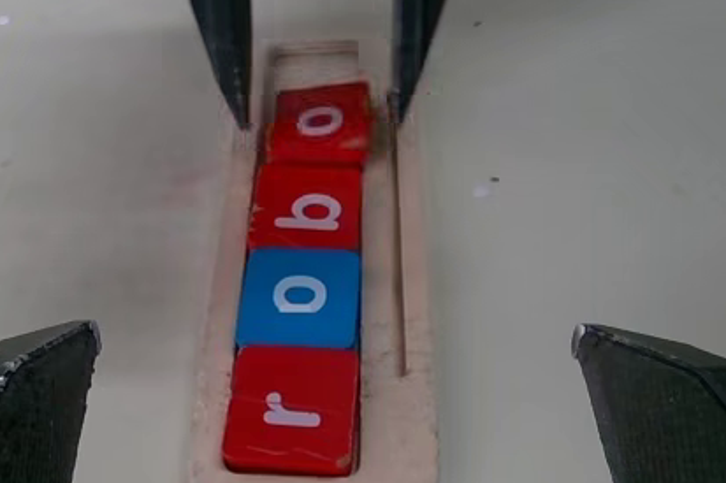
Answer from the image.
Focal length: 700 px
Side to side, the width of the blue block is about 0.03m.
